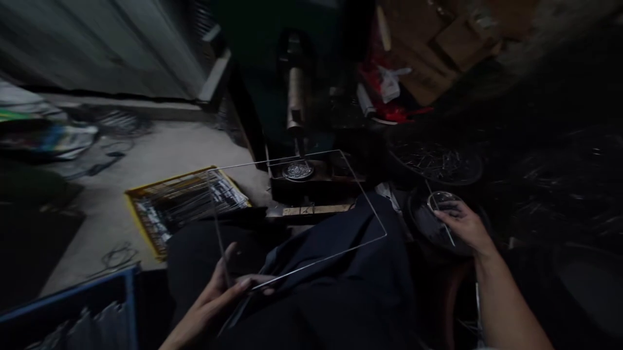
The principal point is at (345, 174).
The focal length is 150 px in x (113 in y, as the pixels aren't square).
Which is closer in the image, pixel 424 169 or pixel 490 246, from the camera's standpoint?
pixel 490 246

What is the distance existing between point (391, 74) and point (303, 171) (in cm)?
69.9

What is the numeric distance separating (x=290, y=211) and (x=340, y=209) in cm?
28.3

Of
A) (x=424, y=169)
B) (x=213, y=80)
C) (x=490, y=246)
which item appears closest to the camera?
(x=490, y=246)

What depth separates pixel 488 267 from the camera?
11.48 inches

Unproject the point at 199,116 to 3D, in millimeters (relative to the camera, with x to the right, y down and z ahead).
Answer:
(-1041, -549, 1085)

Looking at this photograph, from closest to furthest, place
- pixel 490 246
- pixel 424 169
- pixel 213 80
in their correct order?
pixel 490 246
pixel 213 80
pixel 424 169

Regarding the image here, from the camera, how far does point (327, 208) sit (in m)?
0.907

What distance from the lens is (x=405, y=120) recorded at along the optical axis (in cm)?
86.8

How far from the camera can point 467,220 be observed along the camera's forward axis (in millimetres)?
325

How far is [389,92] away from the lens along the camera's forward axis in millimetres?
631

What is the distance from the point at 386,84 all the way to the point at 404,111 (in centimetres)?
31.5

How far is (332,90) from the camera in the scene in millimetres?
544

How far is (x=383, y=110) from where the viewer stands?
2.681 feet

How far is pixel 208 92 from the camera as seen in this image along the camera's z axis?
33.2 centimetres

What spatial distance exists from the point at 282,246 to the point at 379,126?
82.7cm

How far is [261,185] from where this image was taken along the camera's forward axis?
103.6 cm

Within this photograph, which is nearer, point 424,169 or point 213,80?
point 213,80

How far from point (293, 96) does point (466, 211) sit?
500mm

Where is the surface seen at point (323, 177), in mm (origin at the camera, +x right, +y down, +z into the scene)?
(-133, 22, 909)

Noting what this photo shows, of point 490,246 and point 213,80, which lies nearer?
point 490,246

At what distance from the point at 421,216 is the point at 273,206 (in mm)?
855

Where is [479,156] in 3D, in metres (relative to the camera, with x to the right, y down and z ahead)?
(0.619, -0.110, 0.705)
